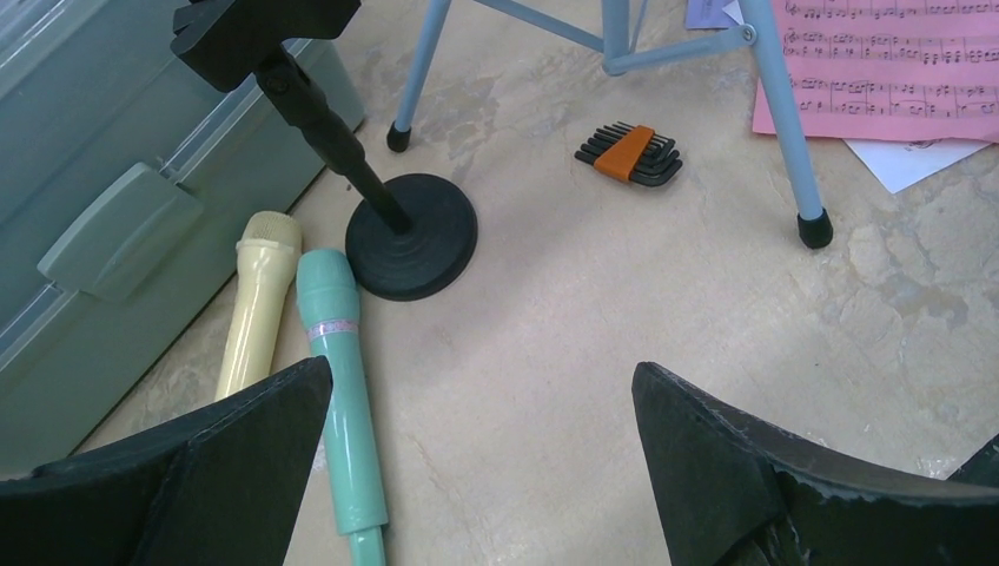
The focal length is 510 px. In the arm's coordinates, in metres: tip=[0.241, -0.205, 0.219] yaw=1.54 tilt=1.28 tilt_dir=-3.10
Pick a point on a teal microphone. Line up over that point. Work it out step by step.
Teal microphone: pixel (328, 285)
Going straight down, the gripper lands at: (566, 451)
Gap right in the image ≈ -0.164 m
Gap up in the image ≈ 0.114 m
Image right, in the arm's axes = (cos(yaw), sin(yaw)) = (cos(1.54), sin(1.54)) = (0.031, 1.000)
Image up, in the arm's axes = (-sin(yaw), cos(yaw)) = (-1.000, 0.031)
Move = gap right * image right + gap up * image up = -0.164 * (0.031, 1.000) + 0.114 * (-1.000, 0.031) = (-0.119, -0.160) m
Target = tip + move = (0.241, -0.205) + (-0.119, -0.160) = (0.122, -0.365) m
Length of the move = sqrt((-0.119)^2 + (-0.160)^2) = 0.199 m
Lined up before moving (within 0.02 m)? 0.199 >= 0.02, so no
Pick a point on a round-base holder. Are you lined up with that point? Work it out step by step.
Round-base holder: pixel (407, 264)
Going straight down, the gripper lands at: (566, 451)
Gap right in the image ≈ -0.113 m
Gap up in the image ≈ 0.137 m
Image right, in the arm's axes = (cos(yaw), sin(yaw)) = (cos(1.54), sin(1.54)) = (0.031, 1.000)
Image up, in the arm's axes = (-sin(yaw), cos(yaw)) = (-1.000, 0.031)
Move = gap right * image right + gap up * image up = -0.113 * (0.031, 1.000) + 0.137 * (-1.000, 0.031) = (-0.141, -0.109) m
Target = tip + move = (0.241, -0.205) + (-0.141, -0.109) = (0.100, -0.314) m
Length of the move = sqrt((-0.141)^2 + (-0.109)^2) = 0.178 m
Lined up (within 0.02 m)? 0.178 >= 0.02, so no
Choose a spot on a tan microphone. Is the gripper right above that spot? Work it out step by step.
Tan microphone: pixel (269, 248)
Going straight down, the gripper lands at: (566, 451)
Gap right in the image ≈ -0.218 m
Gap up in the image ≈ 0.148 m
Image right, in the arm's axes = (cos(yaw), sin(yaw)) = (cos(1.54), sin(1.54)) = (0.031, 1.000)
Image up, in the arm's axes = (-sin(yaw), cos(yaw)) = (-1.000, 0.031)
Move = gap right * image right + gap up * image up = -0.218 * (0.031, 1.000) + 0.148 * (-1.000, 0.031) = (-0.155, -0.213) m
Target = tip + move = (0.241, -0.205) + (-0.155, -0.213) = (0.086, -0.418) m
Length of the move = sqrt((-0.155)^2 + (-0.213)^2) = 0.263 m
Lined up (within 0.02 m)? 0.263 >= 0.02, so no
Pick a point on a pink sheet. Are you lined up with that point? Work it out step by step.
Pink sheet: pixel (893, 59)
Going straight down, the gripper lands at: (566, 451)
Gap right in the image ≈ 0.262 m
Gap up in the image ≈ 0.276 m
Image right, in the arm's axes = (cos(yaw), sin(yaw)) = (cos(1.54), sin(1.54)) = (0.031, 1.000)
Image up, in the arm's axes = (-sin(yaw), cos(yaw)) = (-1.000, 0.031)
Move = gap right * image right + gap up * image up = 0.262 * (0.031, 1.000) + 0.276 * (-1.000, 0.031) = (-0.268, 0.271) m
Target = tip + move = (0.241, -0.205) + (-0.268, 0.271) = (-0.027, 0.066) m
Length of the move = sqrt((-0.268)^2 + 0.271^2) = 0.381 m
Lined up (within 0.02 m)? 0.381 >= 0.02, so no
